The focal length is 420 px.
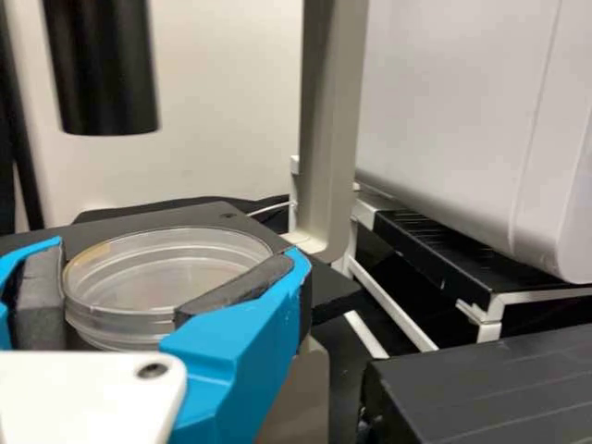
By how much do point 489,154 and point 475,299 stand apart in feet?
0.312

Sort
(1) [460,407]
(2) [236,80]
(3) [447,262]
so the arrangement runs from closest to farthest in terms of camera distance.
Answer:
(1) [460,407] < (3) [447,262] < (2) [236,80]

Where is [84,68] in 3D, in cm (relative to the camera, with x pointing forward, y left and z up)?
(17.5, 8.7, 6.3)

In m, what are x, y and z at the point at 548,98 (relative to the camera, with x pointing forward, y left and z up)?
(0.231, -0.141, 0.067)

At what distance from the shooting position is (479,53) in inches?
10.78

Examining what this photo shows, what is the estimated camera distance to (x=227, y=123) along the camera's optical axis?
93.1 centimetres

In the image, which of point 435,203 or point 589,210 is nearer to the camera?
point 589,210

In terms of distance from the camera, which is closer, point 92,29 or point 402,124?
point 92,29

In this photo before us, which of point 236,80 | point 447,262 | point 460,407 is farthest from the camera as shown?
point 236,80

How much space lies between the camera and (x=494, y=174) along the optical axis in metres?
0.272

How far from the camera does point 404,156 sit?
1.188ft

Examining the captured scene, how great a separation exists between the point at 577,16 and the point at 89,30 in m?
0.233

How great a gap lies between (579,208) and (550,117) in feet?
0.171

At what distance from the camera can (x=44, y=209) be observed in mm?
864

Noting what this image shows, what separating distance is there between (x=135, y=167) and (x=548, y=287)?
0.819 m

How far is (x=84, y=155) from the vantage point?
2.816 ft

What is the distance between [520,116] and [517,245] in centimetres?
7.9

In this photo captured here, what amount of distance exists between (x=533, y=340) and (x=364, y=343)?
0.898 feet

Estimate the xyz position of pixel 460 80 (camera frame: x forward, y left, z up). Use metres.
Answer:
(0.293, -0.117, 0.097)

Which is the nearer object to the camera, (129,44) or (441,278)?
(129,44)

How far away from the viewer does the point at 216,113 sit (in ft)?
3.006

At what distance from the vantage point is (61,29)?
0.169 m

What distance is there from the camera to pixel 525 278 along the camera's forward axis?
0.926ft
